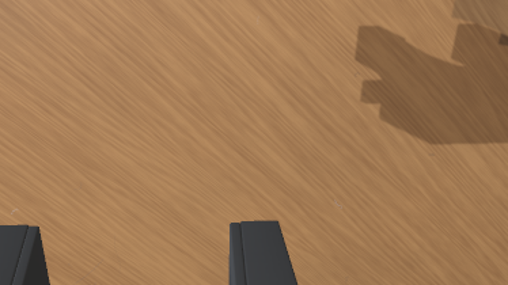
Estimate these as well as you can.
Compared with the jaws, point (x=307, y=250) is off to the right.
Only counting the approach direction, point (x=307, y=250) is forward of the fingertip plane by 0.219 metres.
